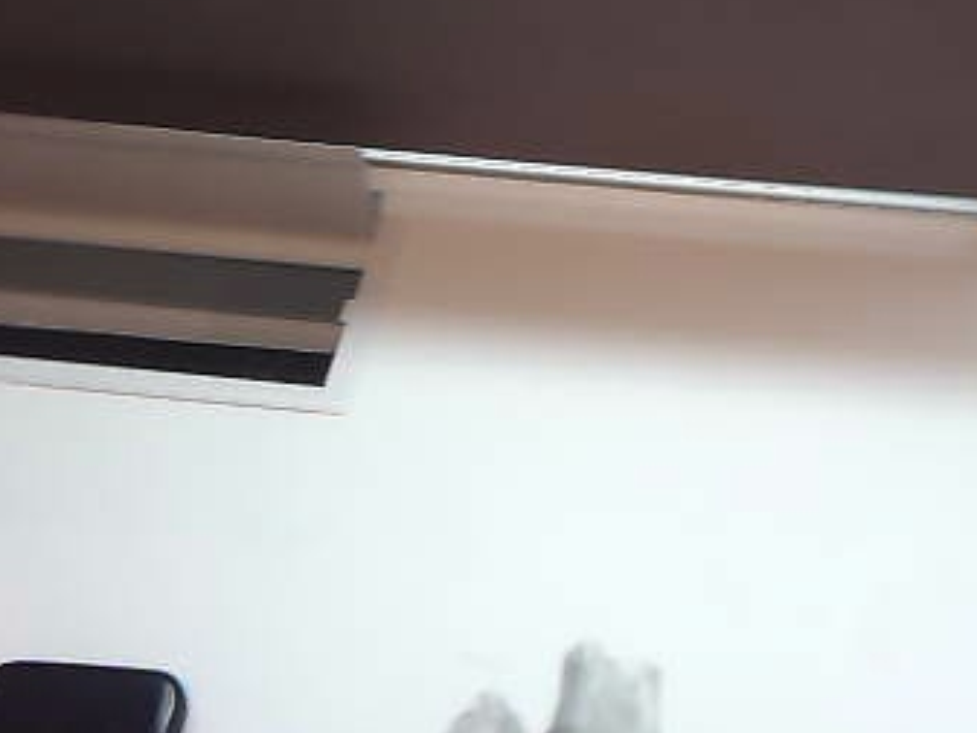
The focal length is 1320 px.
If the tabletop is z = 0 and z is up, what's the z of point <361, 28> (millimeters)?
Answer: 116
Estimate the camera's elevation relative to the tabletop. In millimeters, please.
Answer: 508
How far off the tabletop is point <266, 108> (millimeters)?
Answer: 60
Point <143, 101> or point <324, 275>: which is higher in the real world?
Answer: point <143, 101>
